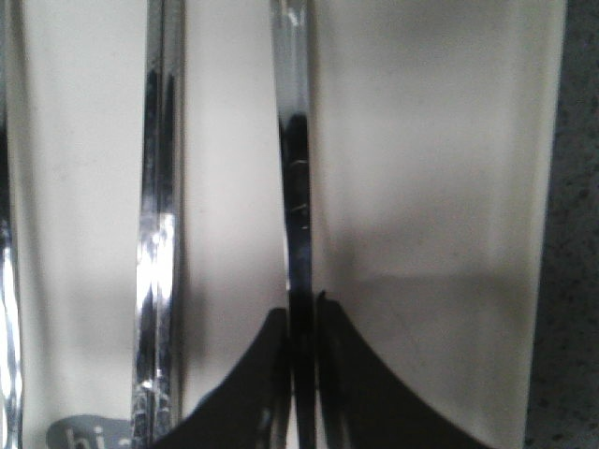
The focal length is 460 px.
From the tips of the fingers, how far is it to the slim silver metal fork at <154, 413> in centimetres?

~5.1 cm

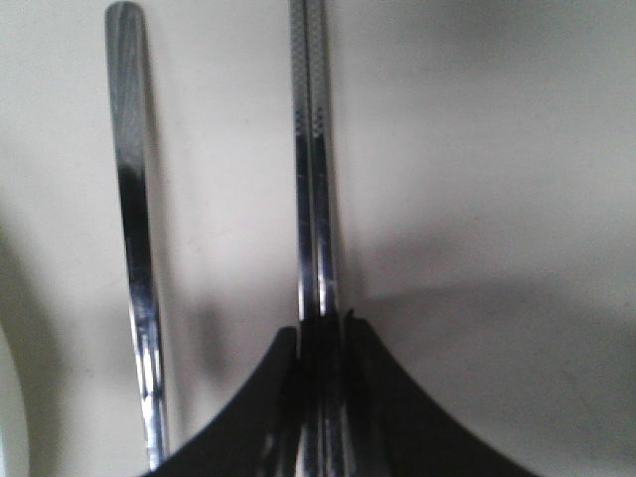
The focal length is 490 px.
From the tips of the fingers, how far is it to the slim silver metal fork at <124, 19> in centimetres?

~10.0 cm

